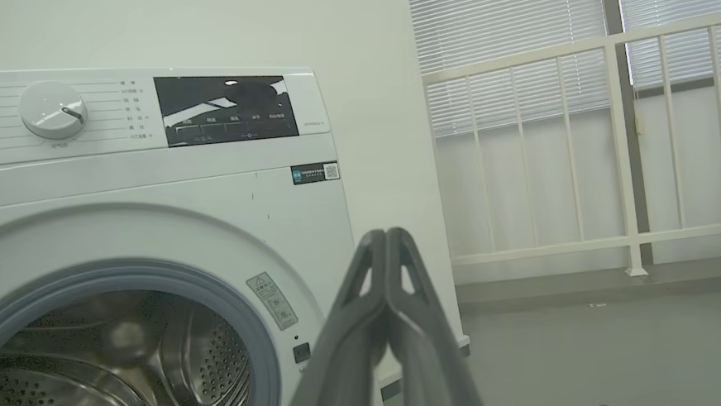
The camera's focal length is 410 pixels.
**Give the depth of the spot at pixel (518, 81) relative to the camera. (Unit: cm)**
around 175.1 centimetres

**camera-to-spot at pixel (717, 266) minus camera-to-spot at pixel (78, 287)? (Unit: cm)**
around 118.9 centimetres

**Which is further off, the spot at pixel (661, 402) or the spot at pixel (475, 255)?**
the spot at pixel (475, 255)

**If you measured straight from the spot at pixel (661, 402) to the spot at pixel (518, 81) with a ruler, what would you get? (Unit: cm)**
around 134.0 centimetres

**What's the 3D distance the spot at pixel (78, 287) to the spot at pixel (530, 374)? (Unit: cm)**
around 116.7 centimetres

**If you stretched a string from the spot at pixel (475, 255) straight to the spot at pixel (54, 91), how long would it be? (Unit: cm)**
around 179.2 centimetres

